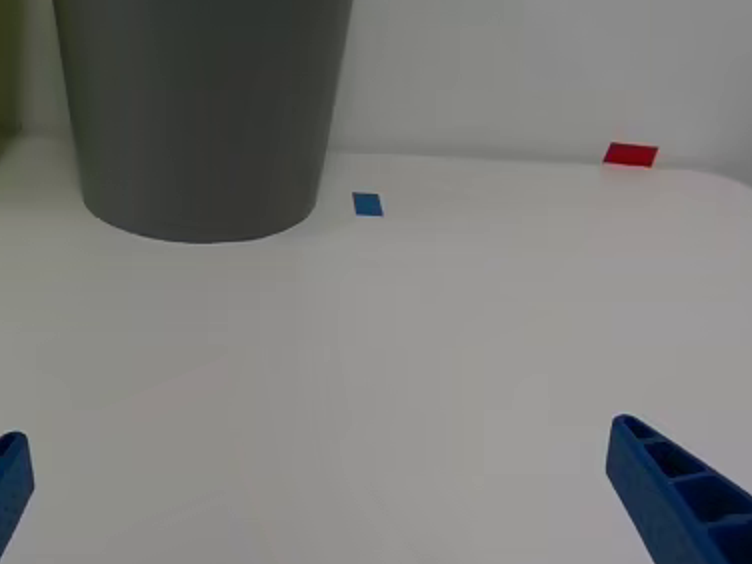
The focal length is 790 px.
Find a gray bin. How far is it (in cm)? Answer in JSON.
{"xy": [203, 15], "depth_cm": 40.2}
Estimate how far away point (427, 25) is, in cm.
60.6
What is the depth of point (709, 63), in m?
0.641
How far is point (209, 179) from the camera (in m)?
0.451
